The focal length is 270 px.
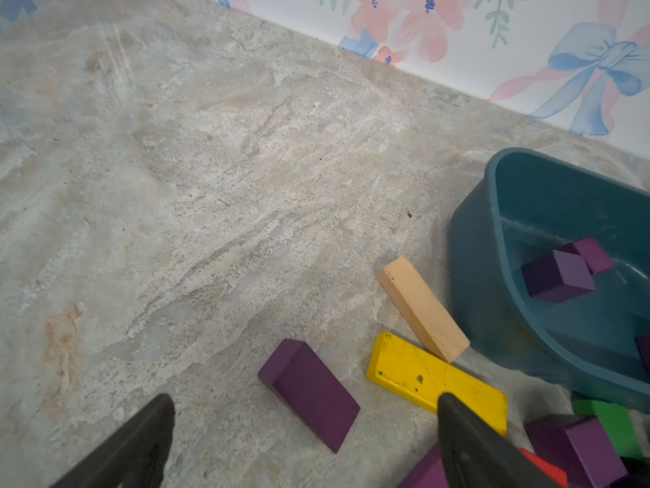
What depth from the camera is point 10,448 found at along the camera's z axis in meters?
0.12

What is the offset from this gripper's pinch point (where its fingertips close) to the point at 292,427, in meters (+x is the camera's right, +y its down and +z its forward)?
(-0.013, 0.050, 0.066)

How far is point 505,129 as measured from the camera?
14.44 inches

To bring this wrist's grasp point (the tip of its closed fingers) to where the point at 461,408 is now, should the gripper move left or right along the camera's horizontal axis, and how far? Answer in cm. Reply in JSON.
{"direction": "right", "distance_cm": 4.7}

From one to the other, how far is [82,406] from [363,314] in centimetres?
17.5

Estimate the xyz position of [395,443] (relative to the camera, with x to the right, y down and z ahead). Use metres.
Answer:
(0.043, 0.115, 0.171)

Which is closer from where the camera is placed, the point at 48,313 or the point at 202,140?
the point at 48,313

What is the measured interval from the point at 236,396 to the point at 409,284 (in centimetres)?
13.7

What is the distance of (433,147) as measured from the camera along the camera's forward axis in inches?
12.39

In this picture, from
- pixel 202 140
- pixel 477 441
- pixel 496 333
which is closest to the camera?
pixel 477 441

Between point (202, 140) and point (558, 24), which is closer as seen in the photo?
point (202, 140)

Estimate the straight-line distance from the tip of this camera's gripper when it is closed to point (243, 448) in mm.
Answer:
87

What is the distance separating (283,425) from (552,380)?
0.594 ft

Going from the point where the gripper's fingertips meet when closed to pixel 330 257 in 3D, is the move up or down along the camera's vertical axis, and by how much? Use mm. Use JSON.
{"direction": "up", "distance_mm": 41}

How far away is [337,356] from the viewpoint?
0.18 m

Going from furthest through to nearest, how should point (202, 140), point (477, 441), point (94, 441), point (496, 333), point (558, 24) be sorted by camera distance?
point (558, 24), point (202, 140), point (496, 333), point (94, 441), point (477, 441)

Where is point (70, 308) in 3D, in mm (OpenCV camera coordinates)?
(-156, 37, 156)

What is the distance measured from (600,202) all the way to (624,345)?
0.12 m

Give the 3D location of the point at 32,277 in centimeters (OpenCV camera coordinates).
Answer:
(-18.3, 1.9, 15.8)

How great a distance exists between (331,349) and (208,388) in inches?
3.15

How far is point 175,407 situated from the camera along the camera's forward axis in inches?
5.86

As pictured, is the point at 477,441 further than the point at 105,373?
No

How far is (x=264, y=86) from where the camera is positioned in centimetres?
29.2

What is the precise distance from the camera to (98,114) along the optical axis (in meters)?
0.22

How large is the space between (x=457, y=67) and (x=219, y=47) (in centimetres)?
31.8

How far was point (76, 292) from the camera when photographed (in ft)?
0.53

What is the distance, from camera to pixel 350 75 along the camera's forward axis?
1.117ft
